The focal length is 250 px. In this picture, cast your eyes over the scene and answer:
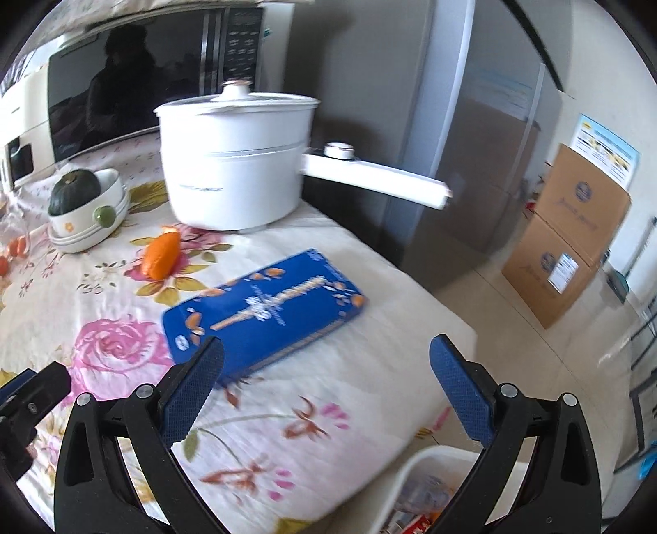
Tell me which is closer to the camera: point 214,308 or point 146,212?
point 214,308

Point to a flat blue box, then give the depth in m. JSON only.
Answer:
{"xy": [263, 312], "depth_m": 0.211}

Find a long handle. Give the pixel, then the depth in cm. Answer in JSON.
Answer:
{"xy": [374, 180], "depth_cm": 31.8}

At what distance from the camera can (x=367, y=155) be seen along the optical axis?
0.45 meters

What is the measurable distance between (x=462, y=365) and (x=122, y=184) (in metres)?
0.48

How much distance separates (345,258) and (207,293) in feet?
0.57

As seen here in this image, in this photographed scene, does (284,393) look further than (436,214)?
No

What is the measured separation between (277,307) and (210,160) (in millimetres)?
182

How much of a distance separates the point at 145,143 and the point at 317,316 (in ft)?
1.61

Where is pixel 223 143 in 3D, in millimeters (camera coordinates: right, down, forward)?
(-113, -136, 235)

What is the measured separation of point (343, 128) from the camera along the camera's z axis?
0.48 meters

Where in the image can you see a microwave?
(136,82)

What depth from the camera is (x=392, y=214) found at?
0.44 metres

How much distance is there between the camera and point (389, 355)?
0.724 ft

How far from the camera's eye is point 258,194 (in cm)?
30.0

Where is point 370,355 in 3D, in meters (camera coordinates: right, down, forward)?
(0.039, 0.080, 0.220)

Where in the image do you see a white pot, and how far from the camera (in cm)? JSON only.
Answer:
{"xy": [234, 164], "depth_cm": 25.8}

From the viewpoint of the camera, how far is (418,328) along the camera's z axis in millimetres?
248

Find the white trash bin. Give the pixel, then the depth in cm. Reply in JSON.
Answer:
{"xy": [415, 464], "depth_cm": 18.4}

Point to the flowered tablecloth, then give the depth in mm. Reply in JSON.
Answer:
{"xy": [288, 410], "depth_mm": 172}

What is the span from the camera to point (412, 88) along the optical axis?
0.31m

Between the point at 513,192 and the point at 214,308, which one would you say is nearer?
the point at 214,308

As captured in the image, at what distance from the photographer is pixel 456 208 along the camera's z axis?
45.3 cm
